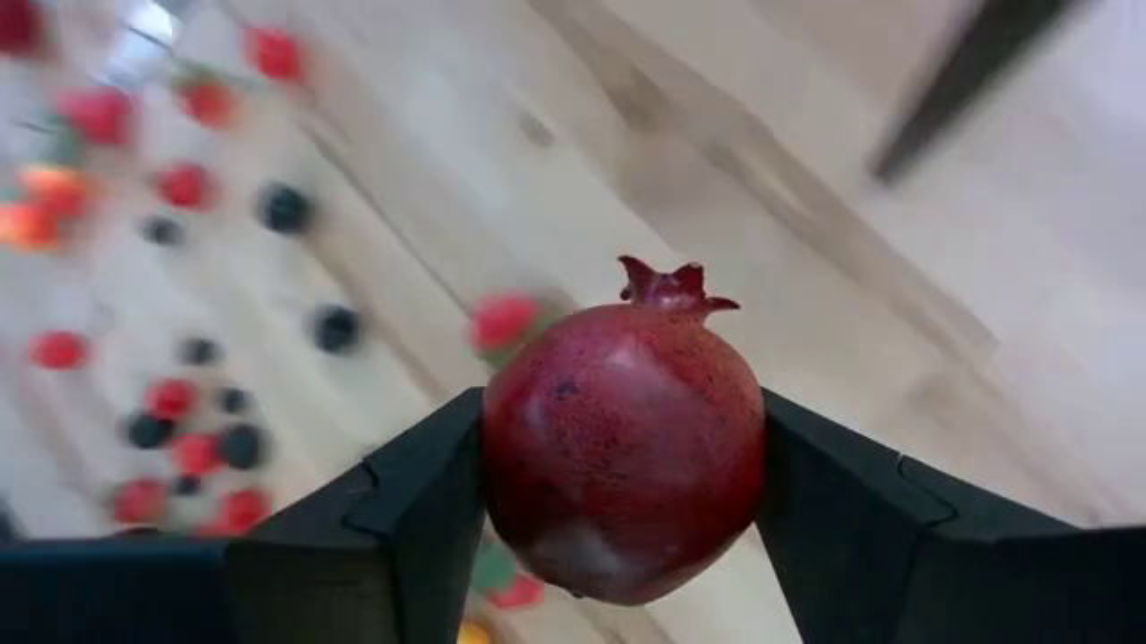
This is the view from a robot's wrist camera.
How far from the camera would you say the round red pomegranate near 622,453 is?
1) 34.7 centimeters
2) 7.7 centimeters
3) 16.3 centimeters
2) 7.7 centimeters
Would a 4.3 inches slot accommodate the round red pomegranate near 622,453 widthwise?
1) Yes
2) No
1) Yes
